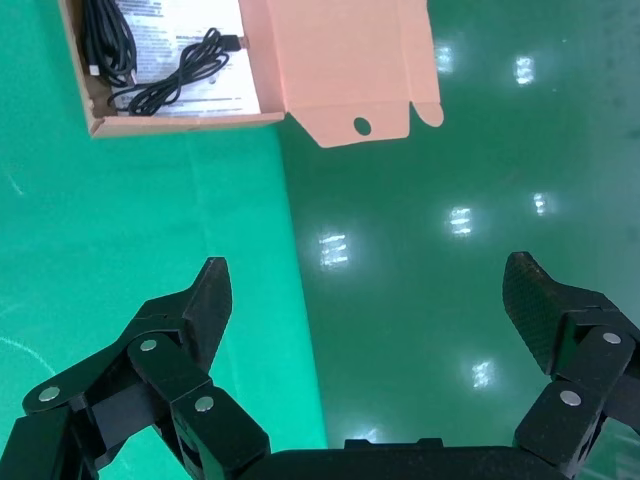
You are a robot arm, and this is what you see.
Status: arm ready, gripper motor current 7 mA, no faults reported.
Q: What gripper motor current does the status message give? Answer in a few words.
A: 7 mA
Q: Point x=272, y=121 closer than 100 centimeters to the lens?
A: Yes
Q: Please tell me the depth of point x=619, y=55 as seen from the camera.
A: Roughly 79.2 centimeters.
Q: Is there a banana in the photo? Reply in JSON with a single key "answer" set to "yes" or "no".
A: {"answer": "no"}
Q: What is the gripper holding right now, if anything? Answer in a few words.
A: nothing
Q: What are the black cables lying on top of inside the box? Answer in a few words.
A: a printed sheet of paper
